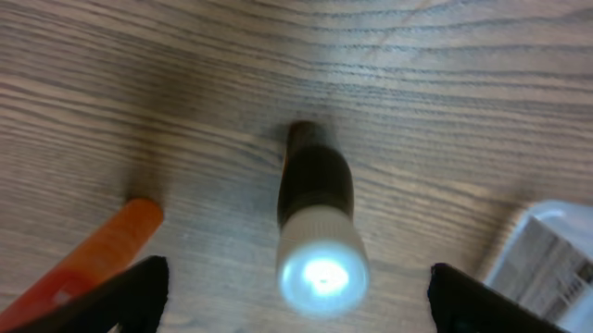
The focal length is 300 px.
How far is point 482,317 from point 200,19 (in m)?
0.182

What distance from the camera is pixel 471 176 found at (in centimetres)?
19.9

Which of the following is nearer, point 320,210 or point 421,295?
point 320,210

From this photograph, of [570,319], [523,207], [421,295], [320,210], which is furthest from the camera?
[421,295]

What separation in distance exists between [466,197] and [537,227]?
4.9 centimetres

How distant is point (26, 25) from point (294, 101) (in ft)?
0.517

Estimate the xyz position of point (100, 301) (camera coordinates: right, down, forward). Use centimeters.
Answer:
(-4.2, 2.9, 6.4)

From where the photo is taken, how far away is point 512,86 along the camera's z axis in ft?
0.587

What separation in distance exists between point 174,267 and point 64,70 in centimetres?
14.9

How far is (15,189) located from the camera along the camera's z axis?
20.4 centimetres

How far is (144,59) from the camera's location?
17.5cm

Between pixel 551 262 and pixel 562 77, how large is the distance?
0.365ft

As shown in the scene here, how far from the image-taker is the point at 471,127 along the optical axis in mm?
187

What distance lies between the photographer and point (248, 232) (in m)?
0.215

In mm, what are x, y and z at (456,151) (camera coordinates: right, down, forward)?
(103, -11, 193)

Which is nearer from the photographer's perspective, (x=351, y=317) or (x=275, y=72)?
(x=275, y=72)

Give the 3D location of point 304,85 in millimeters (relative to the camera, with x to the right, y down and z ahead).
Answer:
(4, -49, 180)

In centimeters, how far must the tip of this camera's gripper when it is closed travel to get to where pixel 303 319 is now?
17.2

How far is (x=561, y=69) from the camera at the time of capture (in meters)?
0.175

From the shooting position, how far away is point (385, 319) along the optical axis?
242 millimetres

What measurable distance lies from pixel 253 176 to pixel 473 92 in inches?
5.73

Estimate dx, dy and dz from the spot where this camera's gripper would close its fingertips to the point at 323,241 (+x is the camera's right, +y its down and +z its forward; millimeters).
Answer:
(9, -12, -7)

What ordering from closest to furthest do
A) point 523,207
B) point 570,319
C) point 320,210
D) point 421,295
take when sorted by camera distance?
point 320,210 < point 570,319 < point 523,207 < point 421,295

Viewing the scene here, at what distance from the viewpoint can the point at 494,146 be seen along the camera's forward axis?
192mm

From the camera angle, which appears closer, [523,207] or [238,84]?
[238,84]

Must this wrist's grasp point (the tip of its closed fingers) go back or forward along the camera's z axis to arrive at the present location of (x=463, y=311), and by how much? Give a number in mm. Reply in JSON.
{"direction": "back", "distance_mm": 19}

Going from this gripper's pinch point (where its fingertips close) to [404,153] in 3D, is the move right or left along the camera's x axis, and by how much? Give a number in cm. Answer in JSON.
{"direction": "right", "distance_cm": 7.0}
